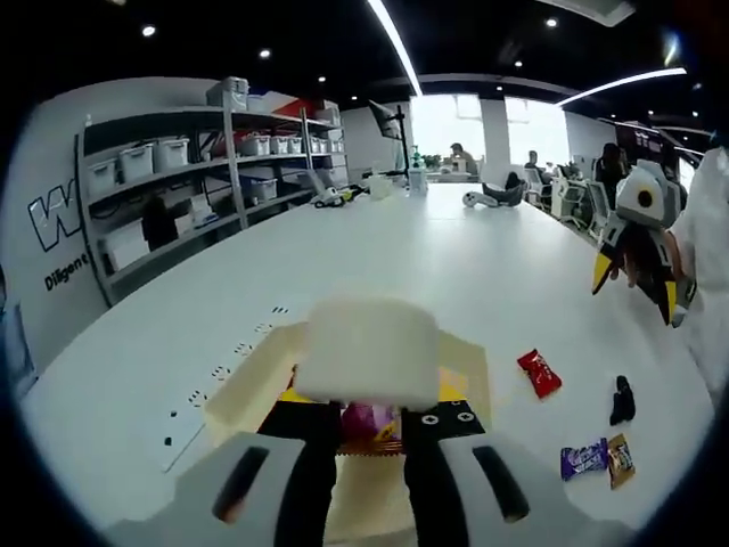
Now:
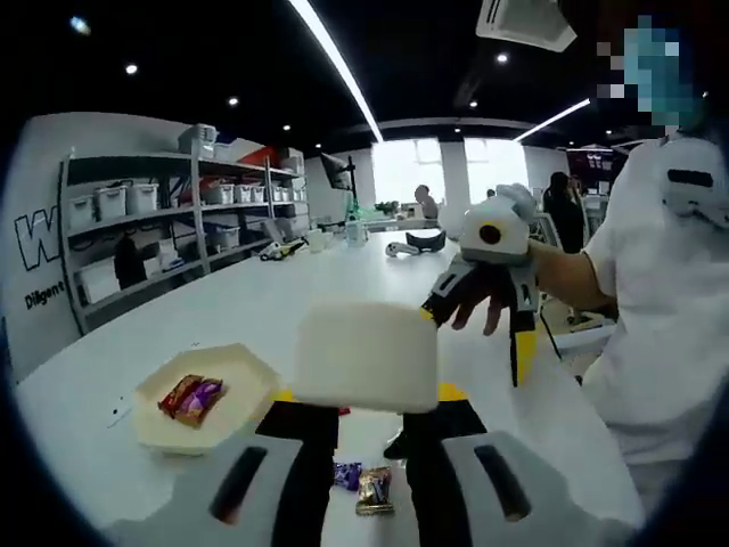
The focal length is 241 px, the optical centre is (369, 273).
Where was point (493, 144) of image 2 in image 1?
[534, 106]
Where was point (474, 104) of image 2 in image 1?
[519, 63]
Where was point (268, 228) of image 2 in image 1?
[311, 178]
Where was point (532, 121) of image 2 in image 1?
[576, 88]
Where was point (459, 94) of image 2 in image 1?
[503, 52]
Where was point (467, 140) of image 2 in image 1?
[508, 100]
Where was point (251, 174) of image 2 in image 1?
[285, 127]
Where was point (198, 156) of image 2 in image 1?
[231, 108]
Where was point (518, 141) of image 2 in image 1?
[560, 106]
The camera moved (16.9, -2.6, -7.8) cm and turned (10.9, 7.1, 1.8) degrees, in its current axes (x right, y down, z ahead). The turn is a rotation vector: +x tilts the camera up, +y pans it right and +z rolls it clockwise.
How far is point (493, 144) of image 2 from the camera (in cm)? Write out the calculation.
In image 1: (534, 106)
Lens distortion: too large to triangulate
Depth ≈ 473.3 cm
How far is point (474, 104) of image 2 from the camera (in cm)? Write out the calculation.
In image 1: (519, 63)
Lens distortion: too large to triangulate
Depth ≈ 312.0 cm
